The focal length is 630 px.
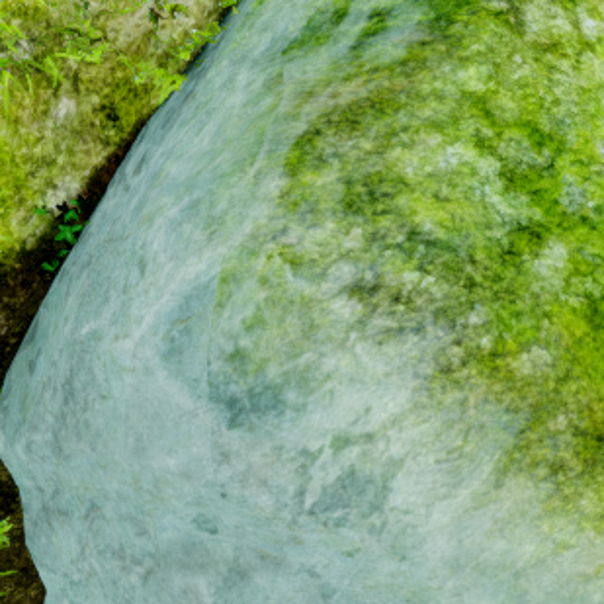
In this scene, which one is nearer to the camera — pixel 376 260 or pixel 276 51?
pixel 376 260

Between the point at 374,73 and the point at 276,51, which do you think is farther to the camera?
the point at 276,51

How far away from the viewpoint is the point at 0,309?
3026 mm

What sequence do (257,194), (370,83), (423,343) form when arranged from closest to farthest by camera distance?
(423,343) → (257,194) → (370,83)

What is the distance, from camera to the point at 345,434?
6.10 ft

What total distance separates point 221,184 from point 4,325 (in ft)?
5.45

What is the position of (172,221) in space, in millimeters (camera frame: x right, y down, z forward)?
(-444, -278, 2085)

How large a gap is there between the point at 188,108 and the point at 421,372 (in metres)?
1.51

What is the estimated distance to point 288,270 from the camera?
6.17 feet

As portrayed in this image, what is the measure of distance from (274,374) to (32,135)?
1824 mm

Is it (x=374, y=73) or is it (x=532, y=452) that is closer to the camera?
(x=532, y=452)

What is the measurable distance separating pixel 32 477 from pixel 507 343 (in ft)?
7.49

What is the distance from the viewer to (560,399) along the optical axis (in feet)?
6.18

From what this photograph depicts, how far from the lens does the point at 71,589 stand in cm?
296

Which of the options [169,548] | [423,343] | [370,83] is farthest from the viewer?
[169,548]

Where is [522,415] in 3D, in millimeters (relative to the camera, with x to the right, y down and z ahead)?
(624, 315, 1864)

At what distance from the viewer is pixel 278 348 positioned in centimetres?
188

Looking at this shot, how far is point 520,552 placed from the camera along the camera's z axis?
1.86 metres

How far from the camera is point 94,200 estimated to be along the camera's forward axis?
2983 mm

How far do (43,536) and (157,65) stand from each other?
7.68 feet

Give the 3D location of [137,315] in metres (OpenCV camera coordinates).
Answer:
(-0.56, 0.04, 2.07)

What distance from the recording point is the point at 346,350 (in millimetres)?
1862

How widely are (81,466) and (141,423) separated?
1.80 feet
